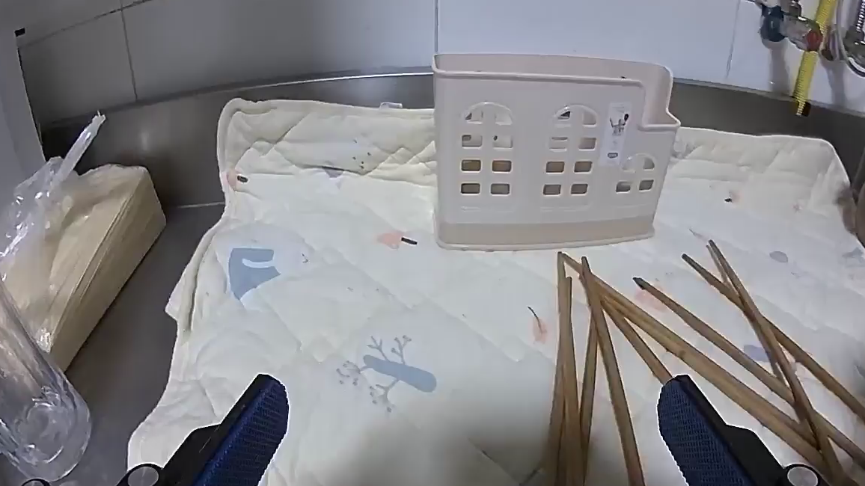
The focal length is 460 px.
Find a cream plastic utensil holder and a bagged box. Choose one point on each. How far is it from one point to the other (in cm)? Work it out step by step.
Cream plastic utensil holder: pixel (547, 155), depth ≈ 32.3 cm
Bagged box: pixel (95, 244), depth ≈ 28.4 cm
Difference in the image plane ≈ 36.8 cm
Depth difference = 32.3 − 28.4 = 3.9 cm
Total distance = √(difference in the image plane² + depth difference²) = √(36.8² + 3.9²) = 37.0 cm
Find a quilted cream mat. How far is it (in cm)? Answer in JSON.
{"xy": [333, 290], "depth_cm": 31.8}
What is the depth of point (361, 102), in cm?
39.6
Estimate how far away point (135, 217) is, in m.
0.34
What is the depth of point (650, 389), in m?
0.26
